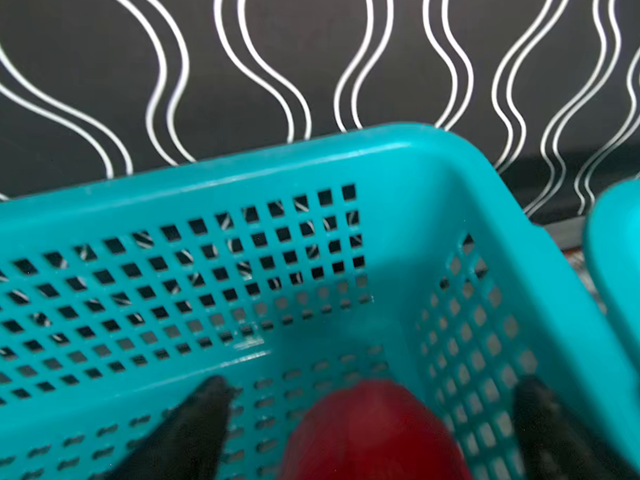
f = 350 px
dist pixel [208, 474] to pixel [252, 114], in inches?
5 inches.
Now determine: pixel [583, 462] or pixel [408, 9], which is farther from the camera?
Pixel [408, 9].
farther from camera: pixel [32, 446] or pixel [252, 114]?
Pixel [32, 446].
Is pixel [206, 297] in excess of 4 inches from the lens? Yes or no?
Yes.
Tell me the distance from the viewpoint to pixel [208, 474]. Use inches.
4 inches.
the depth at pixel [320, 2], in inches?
5 inches.
